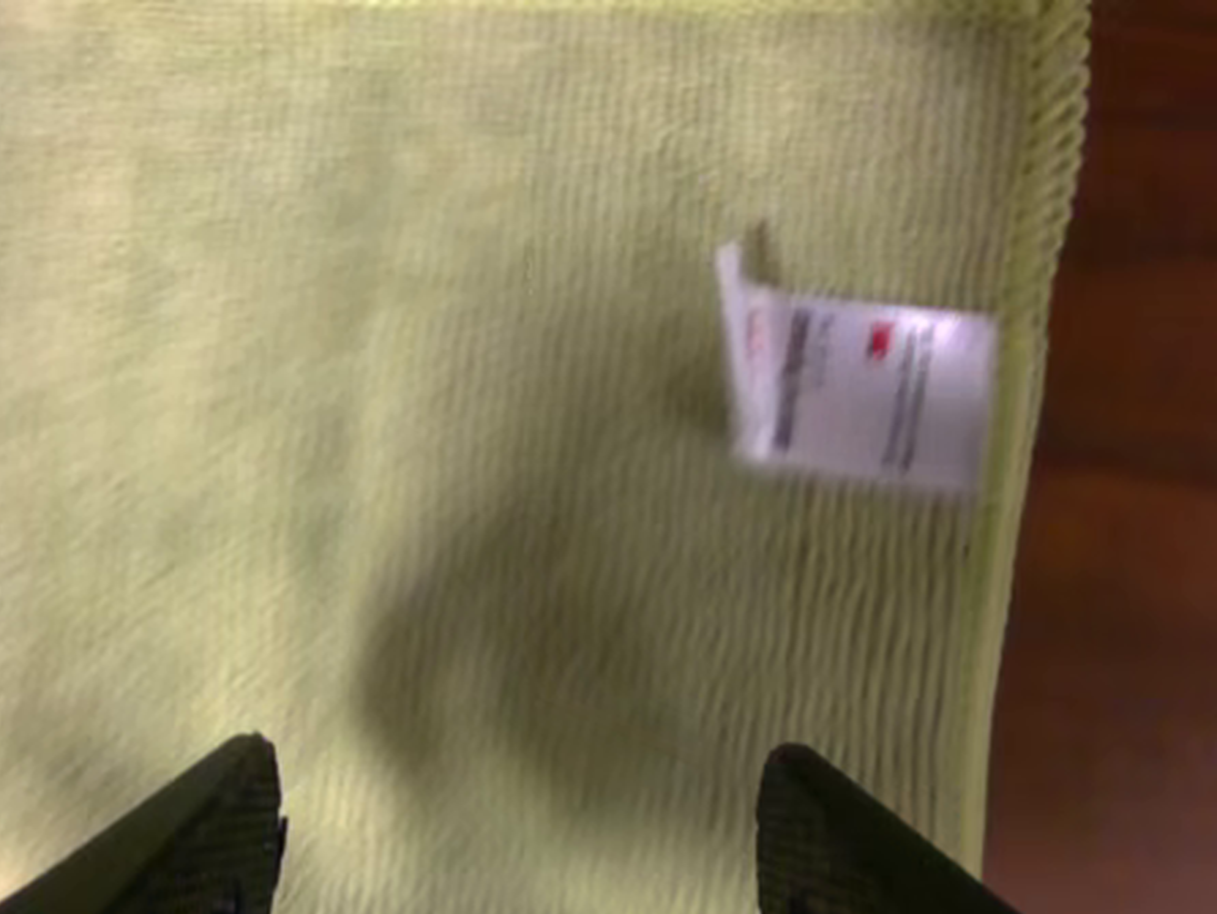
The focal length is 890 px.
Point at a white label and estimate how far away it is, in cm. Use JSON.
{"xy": [849, 396], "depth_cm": 11.2}
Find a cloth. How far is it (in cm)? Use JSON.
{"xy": [334, 356], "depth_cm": 12.0}
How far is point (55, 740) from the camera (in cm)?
12.4
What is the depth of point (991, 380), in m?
0.11
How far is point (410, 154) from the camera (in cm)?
11.8
